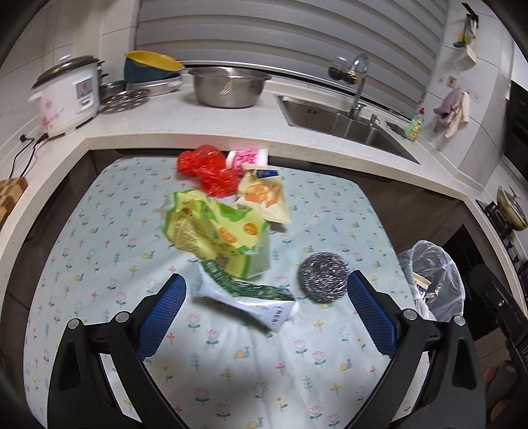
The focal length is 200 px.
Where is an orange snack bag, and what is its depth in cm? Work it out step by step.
Location: (264, 195)
Endpoints: (237, 195), (285, 196)
Span in the image = sqrt((285 - 237)^2 + (196 - 195)^2) = 48 px
Physical span: about 8.9 cm
Distance = focal length * physical span / span in the image = 200 * 8.9 / 48 = 37.1 cm
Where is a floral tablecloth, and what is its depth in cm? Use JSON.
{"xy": [297, 356], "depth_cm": 20.5}
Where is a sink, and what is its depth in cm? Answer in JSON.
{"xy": [333, 115], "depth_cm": 86.4}
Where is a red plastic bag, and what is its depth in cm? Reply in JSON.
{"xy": [208, 168], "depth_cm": 35.3}
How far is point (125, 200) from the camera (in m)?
0.335
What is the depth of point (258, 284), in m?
0.270
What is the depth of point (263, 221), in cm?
26.7
